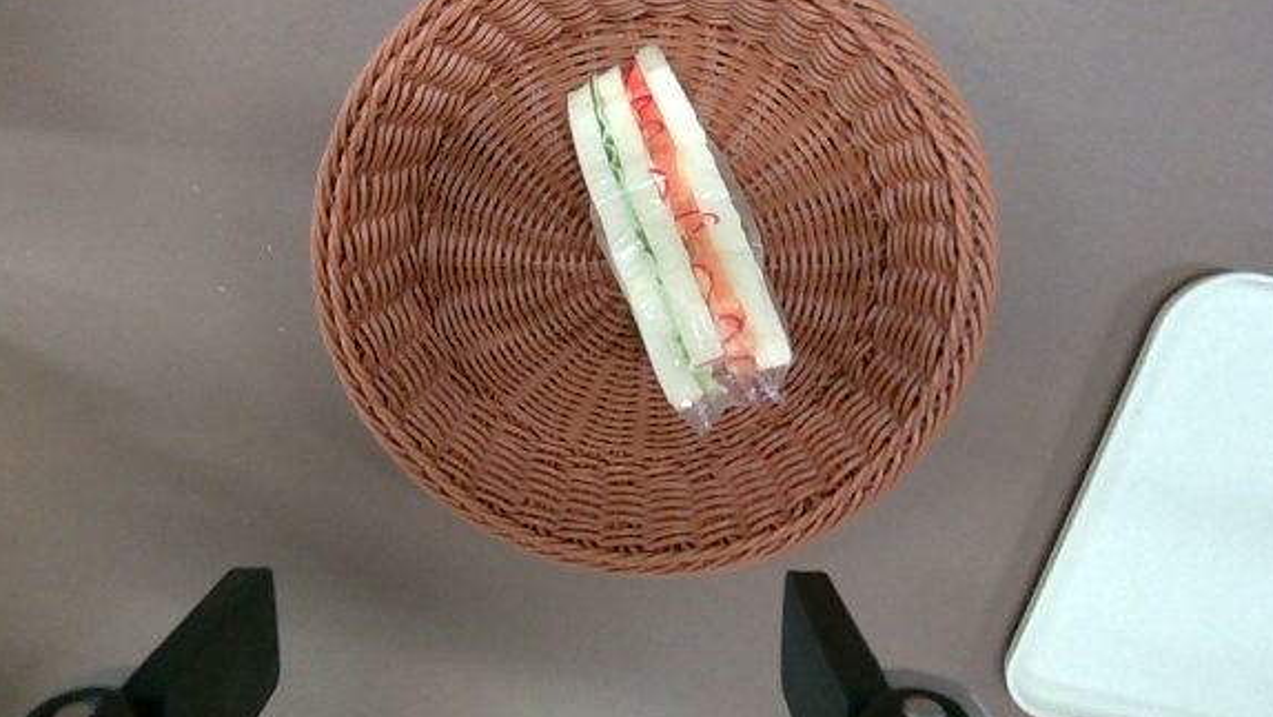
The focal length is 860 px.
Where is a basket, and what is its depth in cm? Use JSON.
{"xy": [460, 318], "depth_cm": 42.7}
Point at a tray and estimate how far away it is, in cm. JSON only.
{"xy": [1194, 562], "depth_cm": 44.9}
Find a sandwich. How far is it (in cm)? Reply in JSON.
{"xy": [679, 231], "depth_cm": 31.8}
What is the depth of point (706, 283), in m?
0.307
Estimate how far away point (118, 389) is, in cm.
46.9
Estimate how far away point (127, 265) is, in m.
0.445
